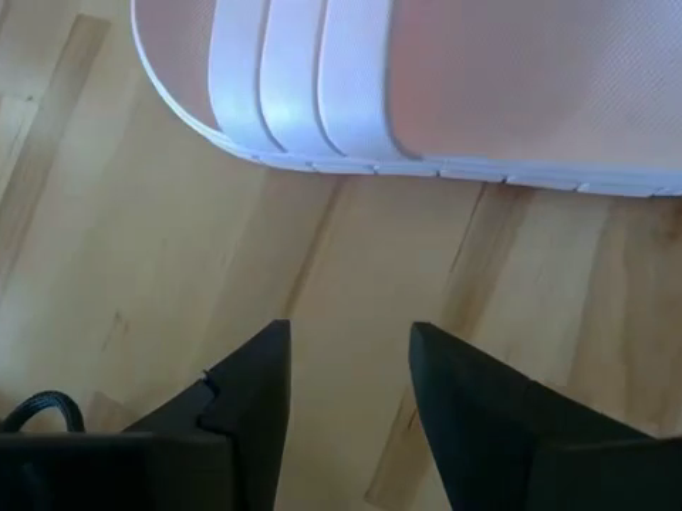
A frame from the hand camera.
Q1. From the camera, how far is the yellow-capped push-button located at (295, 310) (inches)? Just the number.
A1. not in this picture

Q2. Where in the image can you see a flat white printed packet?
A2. not in frame

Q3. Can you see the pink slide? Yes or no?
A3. yes

